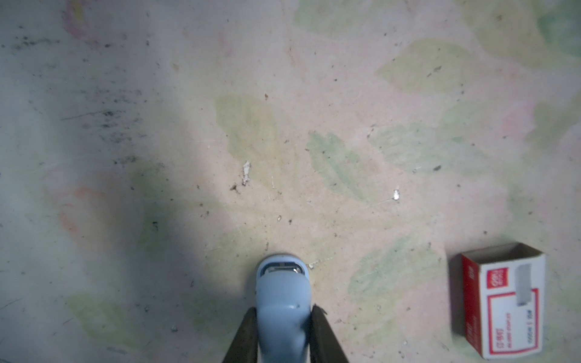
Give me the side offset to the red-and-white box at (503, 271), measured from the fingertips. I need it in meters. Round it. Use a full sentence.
The left-right offset of the red-and-white box at (503, 271) with respect to the end effector is 0.11 m right.

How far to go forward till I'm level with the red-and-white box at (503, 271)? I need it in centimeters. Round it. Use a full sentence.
Projected onto the approach axis, the distance from the fingertips to the red-and-white box at (503, 271) comes to 1 cm.

